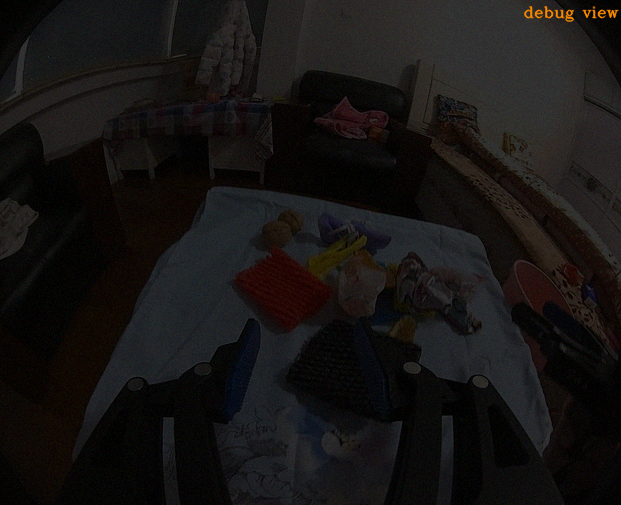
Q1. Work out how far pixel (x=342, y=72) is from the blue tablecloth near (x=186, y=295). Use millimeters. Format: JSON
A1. {"result_mm": 1983}

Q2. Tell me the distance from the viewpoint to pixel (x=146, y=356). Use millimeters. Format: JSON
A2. {"result_mm": 172}

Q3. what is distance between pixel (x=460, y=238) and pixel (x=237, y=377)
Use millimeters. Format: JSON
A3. {"result_mm": 447}

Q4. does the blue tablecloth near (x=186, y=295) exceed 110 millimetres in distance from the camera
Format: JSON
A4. {"result": true}

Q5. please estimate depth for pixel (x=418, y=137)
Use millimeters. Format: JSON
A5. {"result_mm": 1119}

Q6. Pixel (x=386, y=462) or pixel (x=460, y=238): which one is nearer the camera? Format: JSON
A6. {"result": "pixel (x=386, y=462)"}

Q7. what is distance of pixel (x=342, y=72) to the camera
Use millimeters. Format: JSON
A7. {"result_mm": 1425}

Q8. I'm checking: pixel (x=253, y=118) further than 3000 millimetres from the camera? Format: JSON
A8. {"result": false}

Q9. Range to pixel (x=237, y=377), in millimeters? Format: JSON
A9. {"result_mm": 79}

